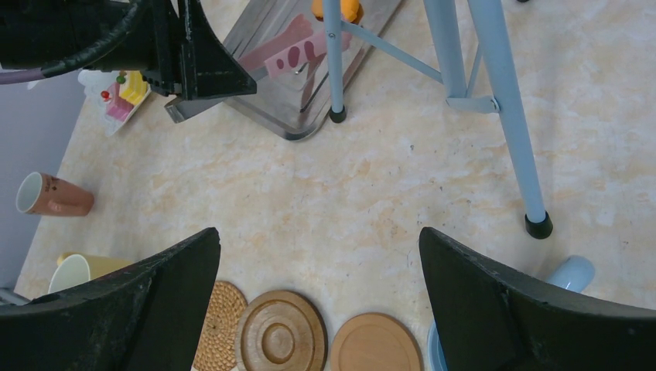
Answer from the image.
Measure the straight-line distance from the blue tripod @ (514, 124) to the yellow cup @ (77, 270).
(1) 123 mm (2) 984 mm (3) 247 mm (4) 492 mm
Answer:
4
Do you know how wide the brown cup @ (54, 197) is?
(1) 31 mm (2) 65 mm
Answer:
2
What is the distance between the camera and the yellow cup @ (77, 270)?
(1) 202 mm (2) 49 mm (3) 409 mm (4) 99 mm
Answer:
3
